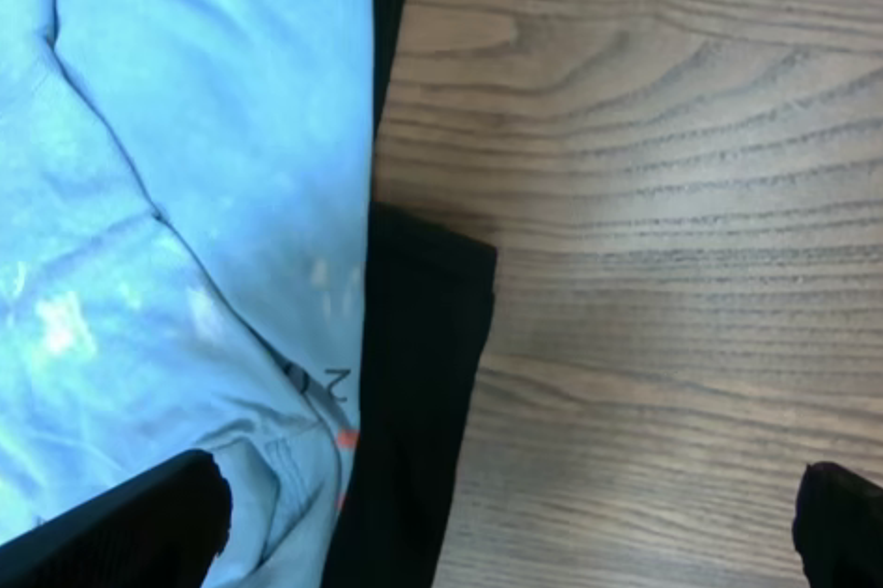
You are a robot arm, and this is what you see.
what sideways move puts the gripper in line with the black garment located at (428, 280)?
[A] 1.2 inches right
[B] 1.2 inches left
Answer:
[B] 1.2 inches left
Let me know the depth of the black garment located at (428, 280).
[A] 1.6 inches
[B] 5.0 inches
[C] 8.7 inches
[D] 2.8 inches
Answer:
[C] 8.7 inches
To get the tool pointing straight at the light blue garment located at (142, 84), which way do I go and by how much?
[A] 5.1 inches left, 1.5 inches up
[B] 5.1 inches left, 1.5 inches down
[C] 5.1 inches right, 1.5 inches up
[D] 5.1 inches right, 1.5 inches down
Answer:
[A] 5.1 inches left, 1.5 inches up
Please tell me the depth of the light blue garment located at (142, 84) as seen from the camera.
[A] 8.4 inches
[B] 14.1 inches
[C] 23.6 inches
[D] 39.8 inches
Answer:
[A] 8.4 inches
